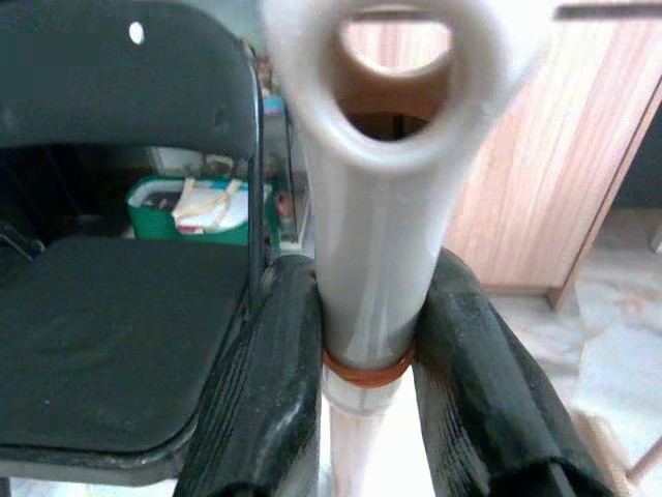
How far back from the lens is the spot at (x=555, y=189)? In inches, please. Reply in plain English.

Along the camera's viewing axis, the spot at (x=555, y=189) is 34.3 in out.

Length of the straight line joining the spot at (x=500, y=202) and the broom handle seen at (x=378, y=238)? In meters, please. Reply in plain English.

The direct distance between the spot at (x=500, y=202) and the broom handle seen at (x=378, y=238) works out to 0.914 m.

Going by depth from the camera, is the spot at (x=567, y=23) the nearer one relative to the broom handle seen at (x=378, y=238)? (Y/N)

N

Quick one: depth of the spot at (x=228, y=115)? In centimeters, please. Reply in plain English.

Measured from the camera, the spot at (x=228, y=115) is 53.6 cm away.

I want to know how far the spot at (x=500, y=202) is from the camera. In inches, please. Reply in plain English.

Looking through the camera, the spot at (x=500, y=202) is about 35.4 in away.

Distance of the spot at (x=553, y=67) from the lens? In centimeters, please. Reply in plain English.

Measured from the camera, the spot at (x=553, y=67) is 72.2 cm away.

